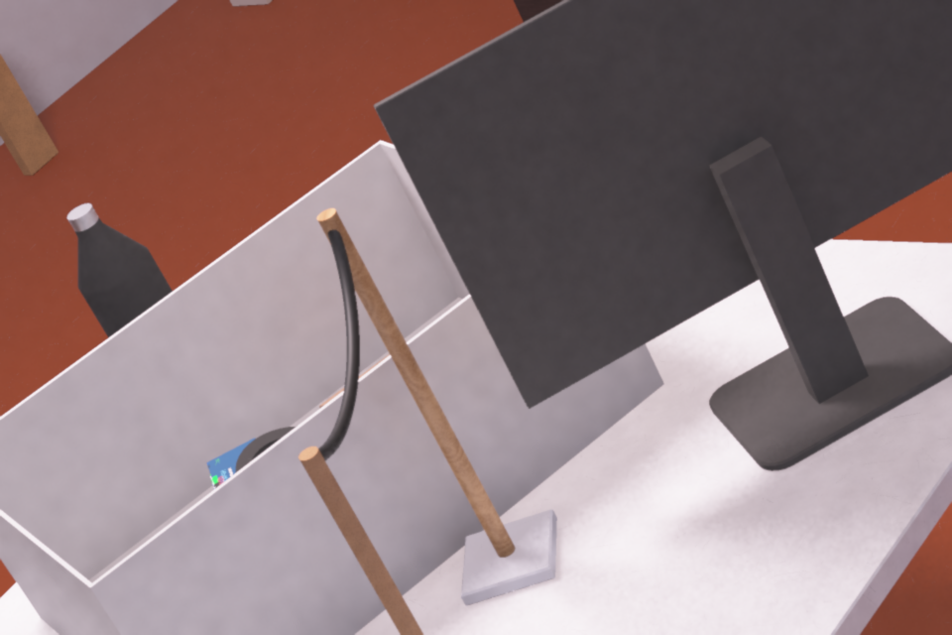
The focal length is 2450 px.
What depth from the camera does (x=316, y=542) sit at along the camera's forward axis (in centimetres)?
232.0

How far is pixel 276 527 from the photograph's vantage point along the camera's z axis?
229.2cm

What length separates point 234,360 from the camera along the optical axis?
2.684 metres

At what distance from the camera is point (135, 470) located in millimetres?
2650

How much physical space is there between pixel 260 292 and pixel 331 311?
0.094 metres

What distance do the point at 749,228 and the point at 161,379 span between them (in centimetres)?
72.7

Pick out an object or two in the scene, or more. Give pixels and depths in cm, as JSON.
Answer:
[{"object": "monitor", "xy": [690, 190], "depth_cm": 223.9}]

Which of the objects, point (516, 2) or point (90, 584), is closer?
point (90, 584)

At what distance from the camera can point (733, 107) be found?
221.8 centimetres

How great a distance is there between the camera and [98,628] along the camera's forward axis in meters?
2.323

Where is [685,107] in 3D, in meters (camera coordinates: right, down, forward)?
(0.189, -0.189, 2.204)

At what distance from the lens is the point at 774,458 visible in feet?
7.537

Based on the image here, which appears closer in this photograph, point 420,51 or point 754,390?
point 754,390

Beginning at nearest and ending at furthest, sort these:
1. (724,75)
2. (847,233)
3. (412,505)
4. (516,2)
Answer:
(724,75), (412,505), (847,233), (516,2)

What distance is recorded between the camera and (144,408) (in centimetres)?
263.8

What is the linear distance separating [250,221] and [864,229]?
1.407 metres

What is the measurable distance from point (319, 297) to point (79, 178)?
104.47 inches

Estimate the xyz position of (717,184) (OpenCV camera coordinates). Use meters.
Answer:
(0.221, -0.122, 2.241)
